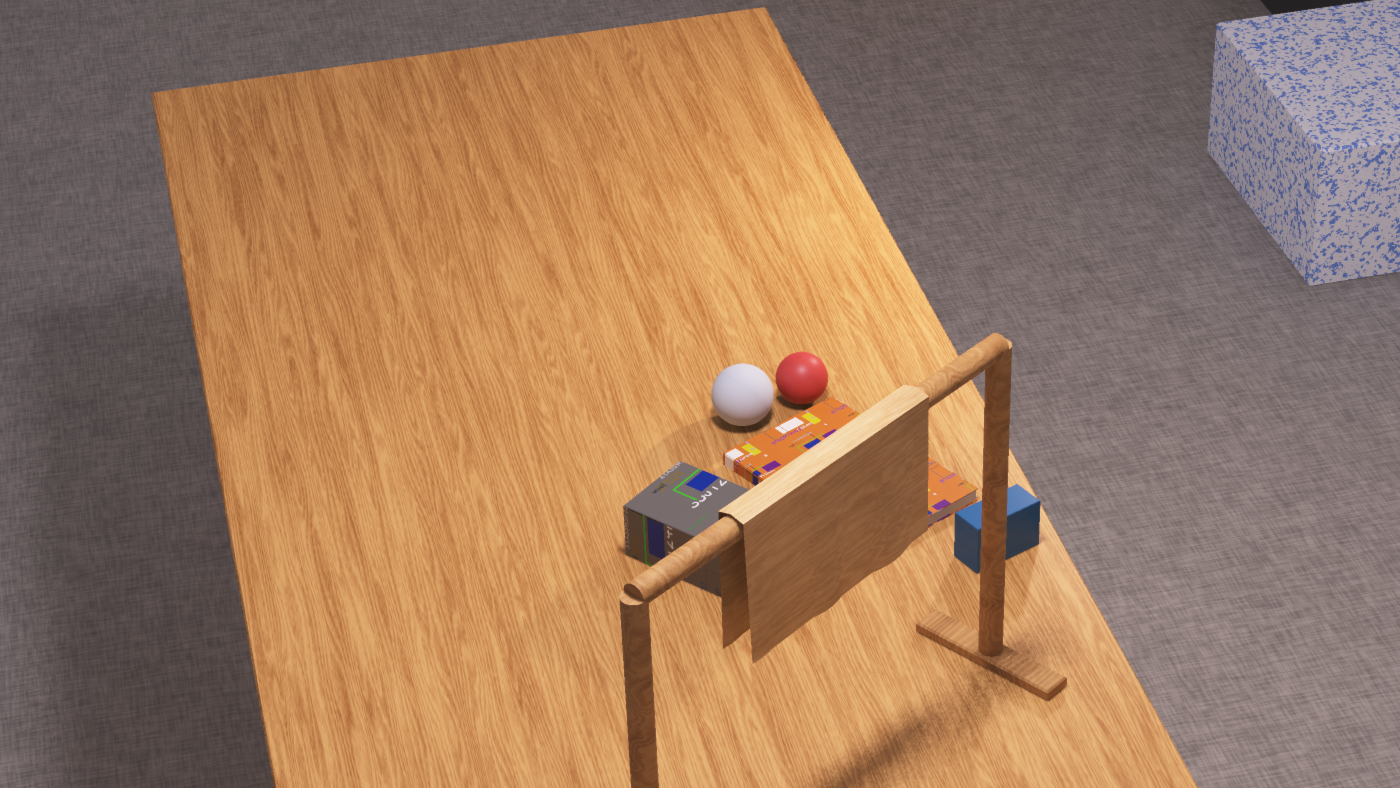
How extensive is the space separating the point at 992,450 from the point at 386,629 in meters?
0.641

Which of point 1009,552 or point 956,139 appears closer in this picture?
point 1009,552

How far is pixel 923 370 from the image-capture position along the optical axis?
10.850ft

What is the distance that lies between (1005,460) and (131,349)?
2285mm

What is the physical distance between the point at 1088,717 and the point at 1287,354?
188.6 cm

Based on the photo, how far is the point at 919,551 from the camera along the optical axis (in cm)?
304.2

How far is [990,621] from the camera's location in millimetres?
2859

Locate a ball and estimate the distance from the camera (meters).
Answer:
(801, 378), 3.224 meters

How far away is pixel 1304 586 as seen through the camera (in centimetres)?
413.4

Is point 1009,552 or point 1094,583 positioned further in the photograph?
point 1094,583

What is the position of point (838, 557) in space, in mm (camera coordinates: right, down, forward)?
(119, 140, 2593)

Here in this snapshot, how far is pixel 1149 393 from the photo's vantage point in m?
4.525

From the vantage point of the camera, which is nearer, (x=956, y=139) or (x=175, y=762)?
(x=175, y=762)

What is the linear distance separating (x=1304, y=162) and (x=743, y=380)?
1.773 m

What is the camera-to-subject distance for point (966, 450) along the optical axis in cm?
318.2

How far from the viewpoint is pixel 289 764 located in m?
2.808

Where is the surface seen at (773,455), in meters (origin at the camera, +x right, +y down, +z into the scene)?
(0.077, 0.064, 3.160)

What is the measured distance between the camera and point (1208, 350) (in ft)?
15.139
